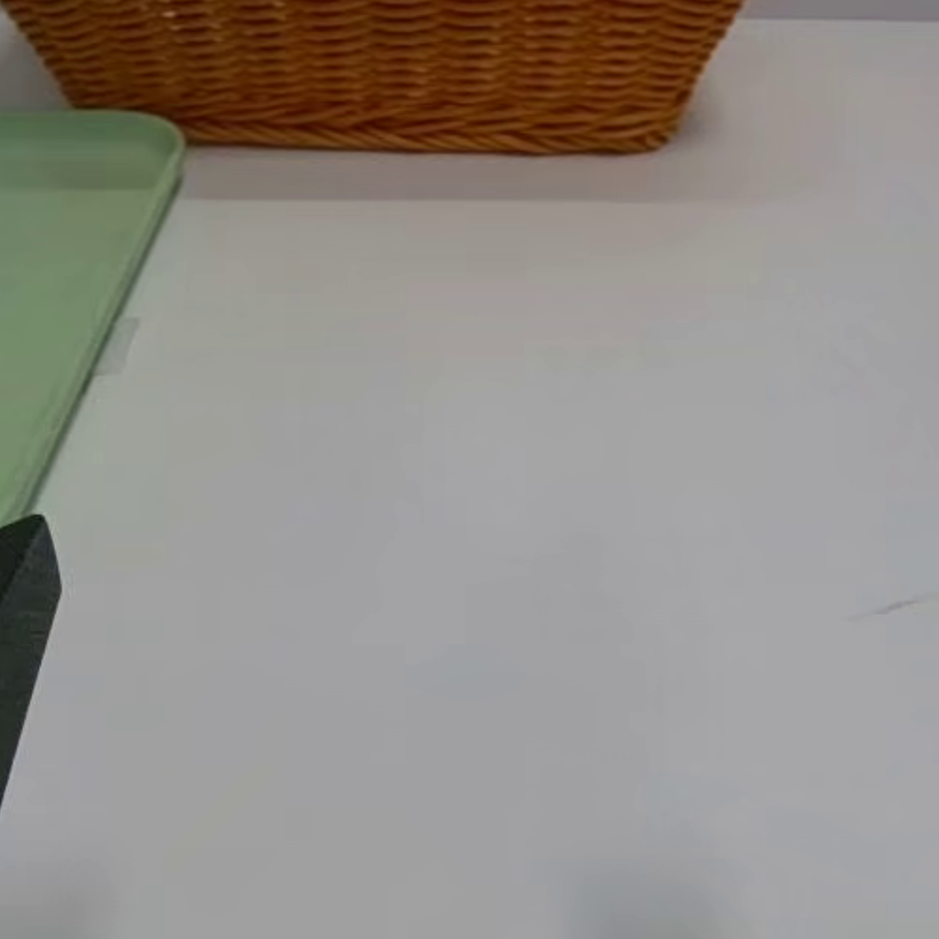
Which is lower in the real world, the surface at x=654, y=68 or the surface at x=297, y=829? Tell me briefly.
Of the surface at x=654, y=68 and the surface at x=297, y=829, the surface at x=297, y=829 is lower.

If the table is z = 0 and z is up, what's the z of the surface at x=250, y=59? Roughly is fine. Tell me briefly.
Relative to the table, the height of the surface at x=250, y=59 is 3 cm.

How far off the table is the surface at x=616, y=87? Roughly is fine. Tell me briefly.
Relative to the table, the height of the surface at x=616, y=87 is 2 cm.

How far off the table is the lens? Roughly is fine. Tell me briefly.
The camera is 18 cm above the table.

